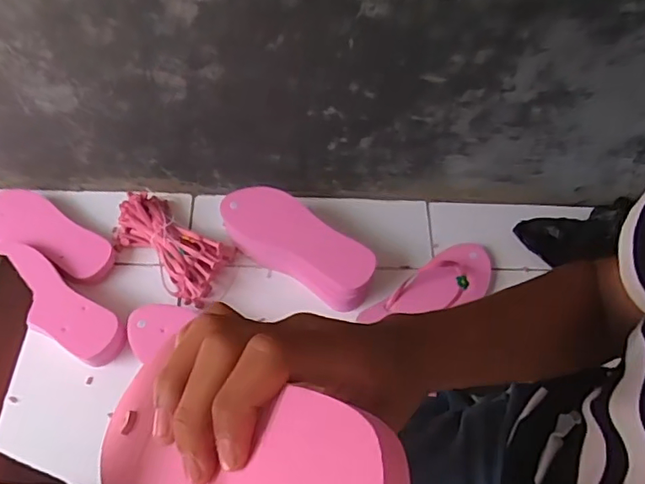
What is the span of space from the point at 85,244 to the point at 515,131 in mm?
658

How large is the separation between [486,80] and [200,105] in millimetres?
378

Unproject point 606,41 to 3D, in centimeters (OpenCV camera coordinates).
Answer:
(32.8, -23.1, 65.1)

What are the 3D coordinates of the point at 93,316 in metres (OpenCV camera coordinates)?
(-0.322, 0.105, 0.760)

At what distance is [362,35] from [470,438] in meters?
0.454

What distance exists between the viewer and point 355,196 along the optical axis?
3.003 ft

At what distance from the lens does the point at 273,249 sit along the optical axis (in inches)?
31.29

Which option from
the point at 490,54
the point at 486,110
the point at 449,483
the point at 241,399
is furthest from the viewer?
the point at 486,110

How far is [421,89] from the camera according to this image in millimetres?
722

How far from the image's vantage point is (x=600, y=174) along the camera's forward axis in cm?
84.9

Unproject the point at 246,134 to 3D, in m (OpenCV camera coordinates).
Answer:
(-0.111, -0.157, 0.799)

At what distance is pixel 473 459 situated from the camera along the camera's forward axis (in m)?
0.462

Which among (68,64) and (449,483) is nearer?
(449,483)

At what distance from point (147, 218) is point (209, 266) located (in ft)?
0.435

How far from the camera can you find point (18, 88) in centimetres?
72.8

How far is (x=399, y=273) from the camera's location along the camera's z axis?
857mm

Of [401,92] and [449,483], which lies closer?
[449,483]

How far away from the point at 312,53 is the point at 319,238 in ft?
0.835

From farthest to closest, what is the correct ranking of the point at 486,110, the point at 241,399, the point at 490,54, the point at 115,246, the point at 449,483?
the point at 115,246 > the point at 486,110 > the point at 490,54 > the point at 449,483 > the point at 241,399

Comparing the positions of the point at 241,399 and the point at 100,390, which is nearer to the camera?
the point at 241,399

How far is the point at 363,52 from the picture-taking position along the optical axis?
2.206 ft

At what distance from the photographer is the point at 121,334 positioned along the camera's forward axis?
76.4 centimetres

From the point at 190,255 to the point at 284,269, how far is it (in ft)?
0.462
